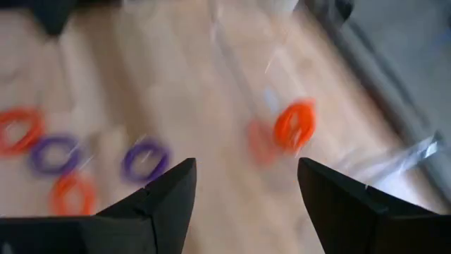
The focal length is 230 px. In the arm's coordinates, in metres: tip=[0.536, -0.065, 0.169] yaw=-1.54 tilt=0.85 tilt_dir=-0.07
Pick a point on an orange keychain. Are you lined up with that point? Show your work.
Orange keychain: at (294, 126)
Where the gripper would land if lowered vertically: (219, 213)
Offset right in the image ≈ 0.096 m
Offset up in the image ≈ 0.110 m
Image right, in the arm's axes = (cos(yaw), sin(yaw)) = (cos(-1.54), sin(-1.54)) = (0.031, -1.000)
Image up, in the arm's axes = (-sin(yaw), cos(yaw)) = (1.000, 0.031)
Move = offset right * image right + offset up * image up = 0.096 * (0.031, -1.000) + 0.110 * (1.000, 0.031) = (0.113, -0.093) m
New position = tip + move = (0.536, -0.065) + (0.113, -0.093) = (0.649, -0.158) m
Length of the move = sqrt(0.113^2 + (-0.093)^2) = 0.146 m
Lined up (within 0.02 m)? 0.146 >= 0.02, so no
